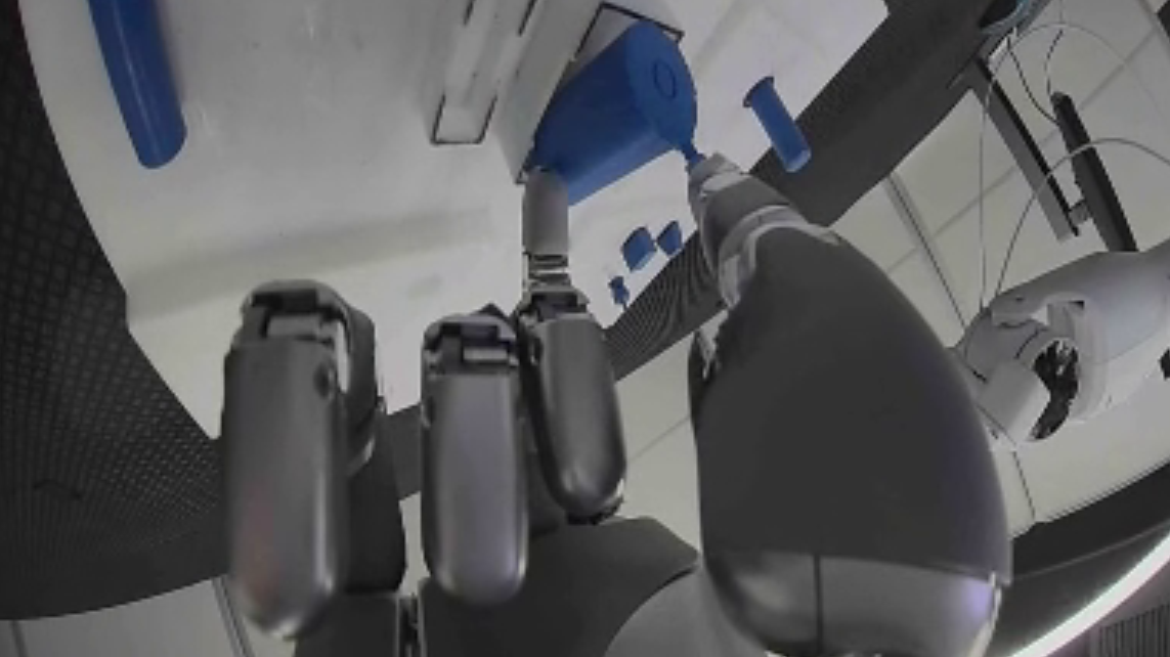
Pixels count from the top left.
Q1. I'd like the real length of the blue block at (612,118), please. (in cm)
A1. 5.4

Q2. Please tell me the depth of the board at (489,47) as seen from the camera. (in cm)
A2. 10.5

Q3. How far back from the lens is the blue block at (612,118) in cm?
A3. 11.9

